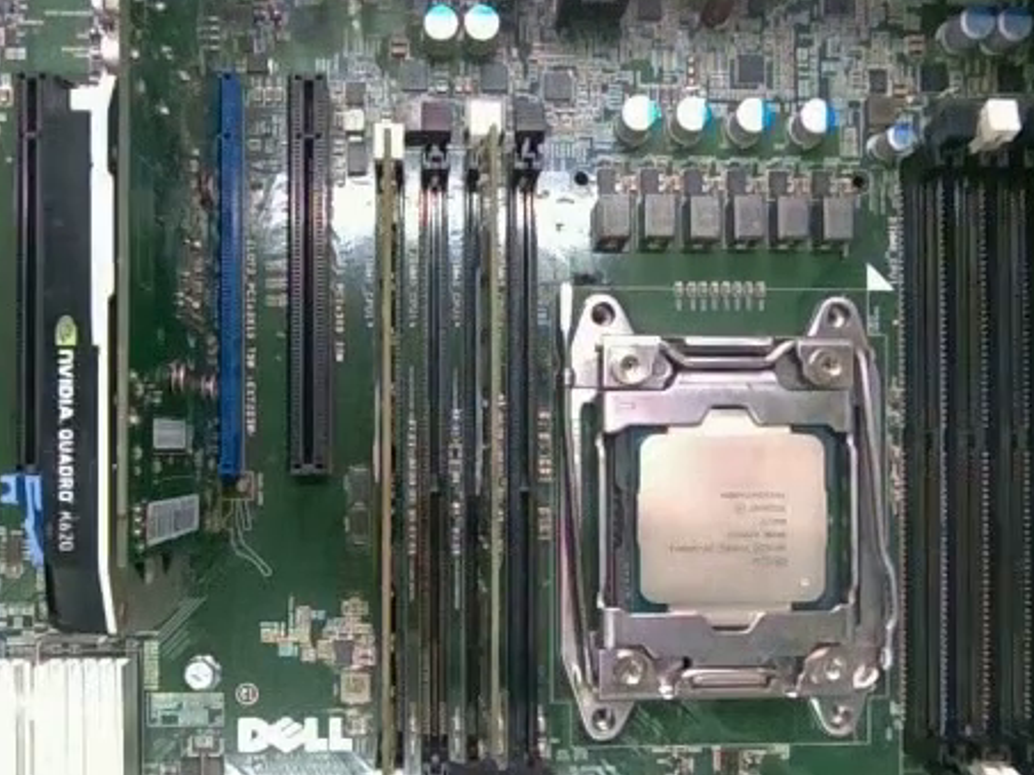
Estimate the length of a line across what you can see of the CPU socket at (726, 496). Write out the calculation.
Actual span ≈ 8.3 cm
Edge pixels: (725, 337), (728, 699)
Span in pixels = √((728 - 725)² + (699 - 337)²) = 362 px
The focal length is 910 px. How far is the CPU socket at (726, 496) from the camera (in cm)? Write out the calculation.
Depth = focal length × actual span / span in pixels = 910 × 8.3 / 362 = 20.9 cm
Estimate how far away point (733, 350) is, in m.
0.208
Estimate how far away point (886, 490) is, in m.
0.213
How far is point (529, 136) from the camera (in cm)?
19.4
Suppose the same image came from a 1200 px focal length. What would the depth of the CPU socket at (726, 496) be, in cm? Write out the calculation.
Depth = focal length × actual span / span in pixels = 1200 × 8.3 / 362 = 27.5 cm
